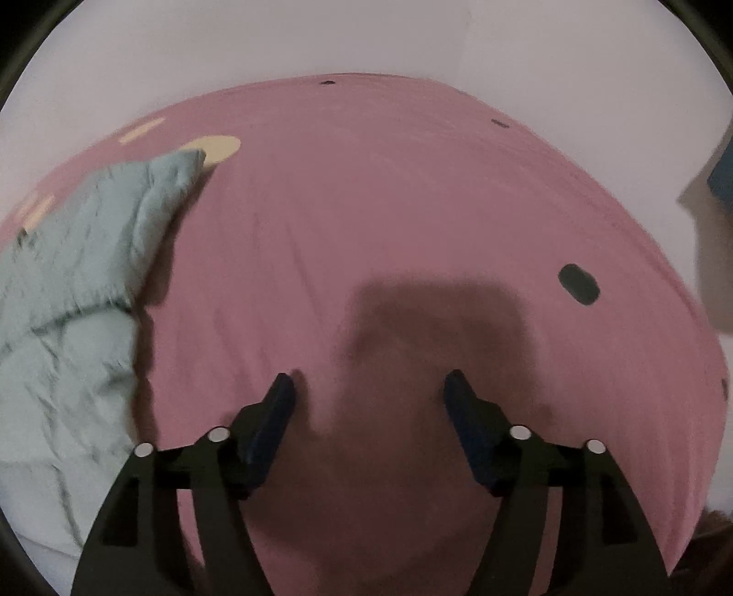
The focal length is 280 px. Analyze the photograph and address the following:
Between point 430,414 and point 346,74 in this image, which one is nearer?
point 430,414

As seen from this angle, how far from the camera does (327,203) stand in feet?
0.591

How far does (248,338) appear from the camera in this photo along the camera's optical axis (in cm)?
12.0

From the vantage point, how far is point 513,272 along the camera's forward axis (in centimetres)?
16.5

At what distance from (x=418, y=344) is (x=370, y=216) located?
0.092 m

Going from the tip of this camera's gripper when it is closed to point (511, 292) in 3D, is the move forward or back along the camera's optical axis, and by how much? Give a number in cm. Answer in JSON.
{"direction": "forward", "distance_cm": 2.5}

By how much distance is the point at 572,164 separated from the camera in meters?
0.350

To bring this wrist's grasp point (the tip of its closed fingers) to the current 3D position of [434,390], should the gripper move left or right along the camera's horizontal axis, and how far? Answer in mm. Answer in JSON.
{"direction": "right", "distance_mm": 25}

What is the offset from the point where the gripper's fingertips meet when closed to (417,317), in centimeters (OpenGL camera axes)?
(2.0, 3.5, -0.8)

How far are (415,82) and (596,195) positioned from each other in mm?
465

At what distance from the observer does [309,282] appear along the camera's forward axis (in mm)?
141

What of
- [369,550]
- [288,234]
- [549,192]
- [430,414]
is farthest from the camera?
[549,192]

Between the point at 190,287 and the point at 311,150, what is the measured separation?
0.171 m

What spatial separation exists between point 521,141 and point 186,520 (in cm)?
53.9

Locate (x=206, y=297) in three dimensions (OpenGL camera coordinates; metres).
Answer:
(-0.086, 0.008, -0.129)

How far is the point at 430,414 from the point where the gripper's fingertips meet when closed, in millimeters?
30

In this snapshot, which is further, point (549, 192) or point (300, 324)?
point (549, 192)

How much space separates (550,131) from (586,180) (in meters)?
0.206

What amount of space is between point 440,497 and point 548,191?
1.008 feet

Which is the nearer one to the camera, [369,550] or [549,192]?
[369,550]

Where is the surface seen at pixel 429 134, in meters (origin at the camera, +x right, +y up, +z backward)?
(0.066, 0.210, -0.283)

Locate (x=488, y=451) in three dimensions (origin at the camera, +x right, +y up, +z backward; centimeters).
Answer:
(3.2, -3.9, -6.9)

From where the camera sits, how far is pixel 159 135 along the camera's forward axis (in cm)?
26.2

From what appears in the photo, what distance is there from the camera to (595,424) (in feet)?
0.364

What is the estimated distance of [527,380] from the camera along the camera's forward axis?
12.4cm

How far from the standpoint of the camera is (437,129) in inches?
11.81

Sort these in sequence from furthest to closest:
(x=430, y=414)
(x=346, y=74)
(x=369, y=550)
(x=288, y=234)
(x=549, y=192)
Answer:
(x=346, y=74)
(x=549, y=192)
(x=288, y=234)
(x=430, y=414)
(x=369, y=550)
